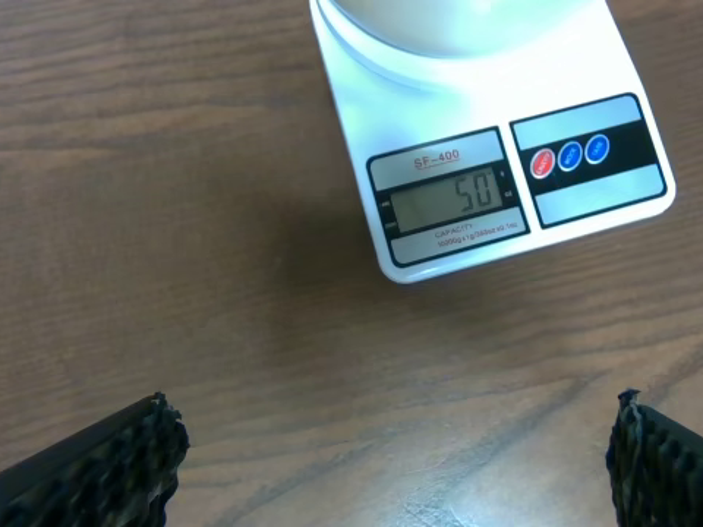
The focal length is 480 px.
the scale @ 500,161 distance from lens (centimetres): 22
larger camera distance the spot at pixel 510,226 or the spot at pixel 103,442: spot at pixel 510,226
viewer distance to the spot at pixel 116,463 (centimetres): 8
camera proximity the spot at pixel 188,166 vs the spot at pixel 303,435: spot at pixel 303,435
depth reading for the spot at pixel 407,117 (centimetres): 23
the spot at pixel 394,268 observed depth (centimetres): 22
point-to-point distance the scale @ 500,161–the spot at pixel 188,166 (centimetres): 16
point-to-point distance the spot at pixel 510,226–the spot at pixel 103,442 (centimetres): 19
